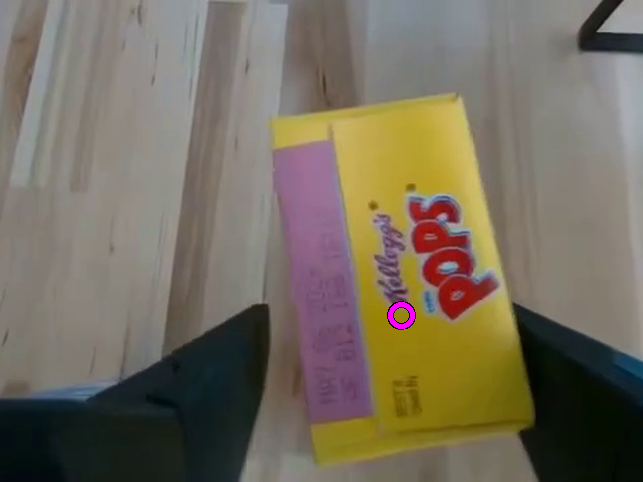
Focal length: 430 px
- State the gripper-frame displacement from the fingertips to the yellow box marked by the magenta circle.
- 0.1 inches right, then 0.5 inches up, then 0.8 inches back
